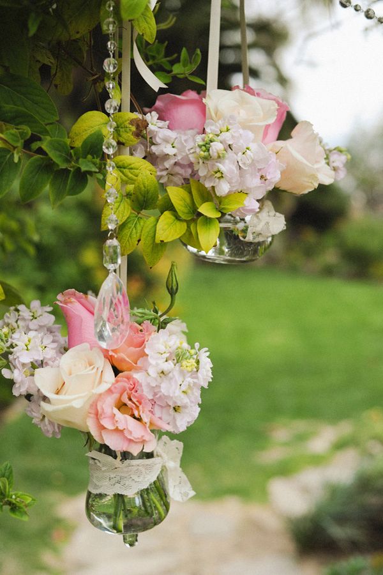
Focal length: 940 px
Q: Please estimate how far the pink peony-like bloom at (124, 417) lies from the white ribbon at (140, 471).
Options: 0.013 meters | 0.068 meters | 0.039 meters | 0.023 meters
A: 0.068 meters
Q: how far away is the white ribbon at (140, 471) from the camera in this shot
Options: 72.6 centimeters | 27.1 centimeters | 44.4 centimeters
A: 72.6 centimeters
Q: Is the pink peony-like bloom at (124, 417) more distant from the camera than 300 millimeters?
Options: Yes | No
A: Yes
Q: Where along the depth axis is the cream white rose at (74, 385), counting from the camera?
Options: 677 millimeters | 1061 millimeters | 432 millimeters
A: 677 millimeters
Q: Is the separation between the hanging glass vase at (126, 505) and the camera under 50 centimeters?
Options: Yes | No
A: No
